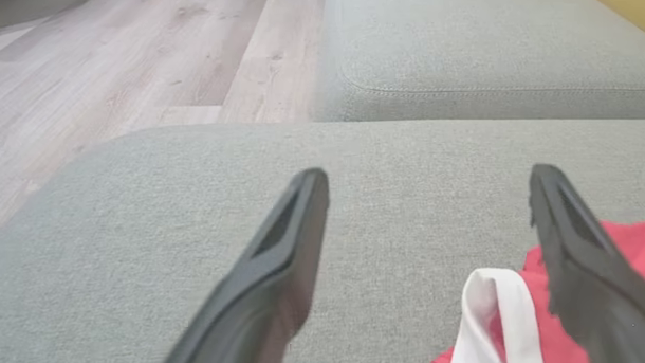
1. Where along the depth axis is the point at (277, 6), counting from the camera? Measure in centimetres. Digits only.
210.4
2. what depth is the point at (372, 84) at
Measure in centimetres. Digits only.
66.5
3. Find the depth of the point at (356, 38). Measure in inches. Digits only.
30.2
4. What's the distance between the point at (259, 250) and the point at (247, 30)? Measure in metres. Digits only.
1.886
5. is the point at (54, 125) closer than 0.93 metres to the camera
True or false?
false
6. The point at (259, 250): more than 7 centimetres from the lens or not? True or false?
true
